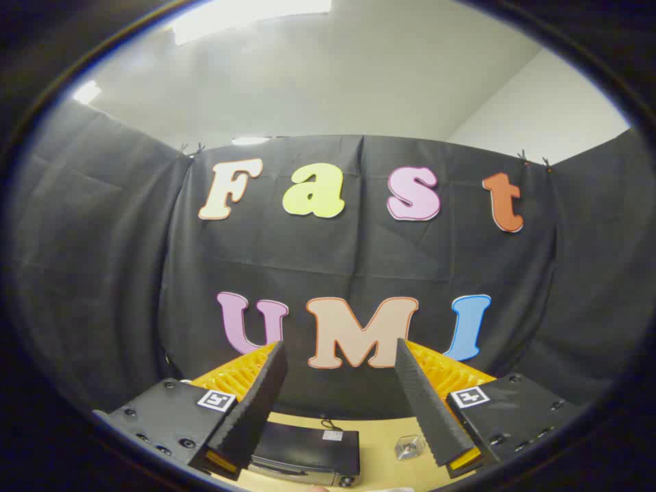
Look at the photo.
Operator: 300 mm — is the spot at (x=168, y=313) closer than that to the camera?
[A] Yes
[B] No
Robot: B
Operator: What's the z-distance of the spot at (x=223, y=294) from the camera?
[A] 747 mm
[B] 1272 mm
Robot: A
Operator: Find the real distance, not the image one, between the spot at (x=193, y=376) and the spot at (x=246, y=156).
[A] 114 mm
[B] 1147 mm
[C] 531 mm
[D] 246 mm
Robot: B
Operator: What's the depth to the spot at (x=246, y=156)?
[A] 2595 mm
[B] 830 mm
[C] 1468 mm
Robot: B
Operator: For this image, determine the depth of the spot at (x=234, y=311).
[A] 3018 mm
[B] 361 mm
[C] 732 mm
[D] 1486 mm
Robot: C
